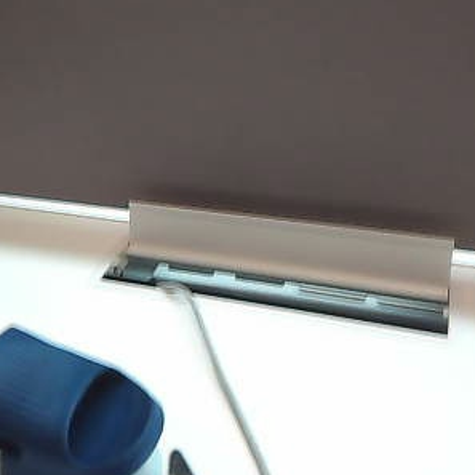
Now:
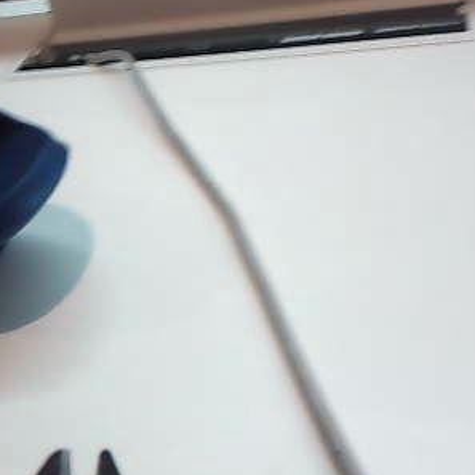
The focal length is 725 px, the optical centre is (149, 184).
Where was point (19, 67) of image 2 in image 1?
[105, 275]
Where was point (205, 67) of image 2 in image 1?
[249, 315]
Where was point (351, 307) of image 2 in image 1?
out of view
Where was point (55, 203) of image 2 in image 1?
hidden
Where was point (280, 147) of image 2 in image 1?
[302, 412]
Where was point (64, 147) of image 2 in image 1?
[161, 413]
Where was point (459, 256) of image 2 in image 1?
out of view
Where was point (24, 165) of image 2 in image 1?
[138, 425]
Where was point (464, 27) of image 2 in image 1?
[445, 329]
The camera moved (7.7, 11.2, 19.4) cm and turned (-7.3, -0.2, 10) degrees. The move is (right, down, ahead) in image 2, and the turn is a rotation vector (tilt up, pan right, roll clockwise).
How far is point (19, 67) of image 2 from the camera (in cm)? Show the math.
Match in image 1: (105, 275)
Lens distortion: small
Corrected for the turn = (105, 275) rotated by (7.3, 0.2, -10) degrees = (116, 189)
Disparity in y = 189 - 67 = 122 px
Pixels from centre = 189 - 184 = 5 px
Depth = (focal length × move down - pixels from centre × move ahead) / disparity = (725 × 11.2 - 5 × 19.4) / 122 = (8120 - 97) / 122 = 8023 / 122 = 65.8 cm
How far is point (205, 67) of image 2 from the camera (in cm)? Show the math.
Match in image 1: (249, 315)
Lens distortion: small
Corrected for the turn = (249, 315) rotated by (7.3, 0.2, -10) degrees = (263, 203)
Disparity in y = 203 - 67 = 136 px
Pixels from centre = 203 - 184 = 19 px
Depth = (focal length × move down - pixels from centre × move ahead) / disparity = (725 × 11.2 - 19 × 19.4) / 136 = (8120 - 368.6) / 136 = 7751.4 / 136 = 57.0 cm
